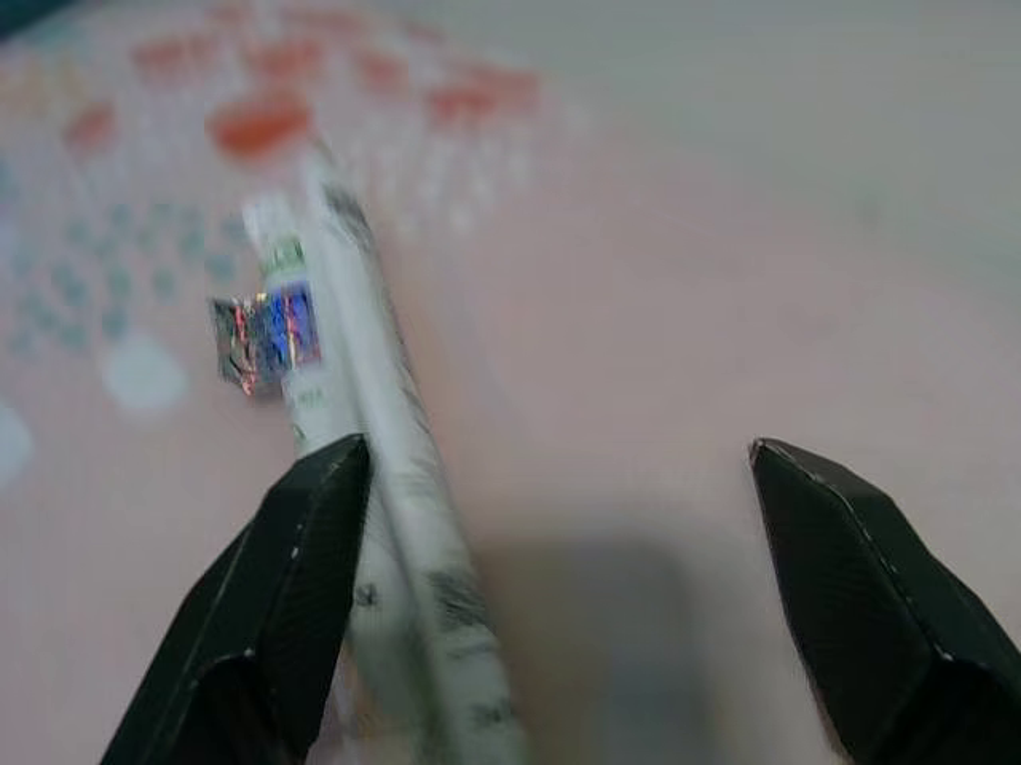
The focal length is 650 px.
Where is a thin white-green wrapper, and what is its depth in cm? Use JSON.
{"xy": [463, 652], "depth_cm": 8.7}
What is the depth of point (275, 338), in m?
0.129
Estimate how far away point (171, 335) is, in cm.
14.4
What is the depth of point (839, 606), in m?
0.079
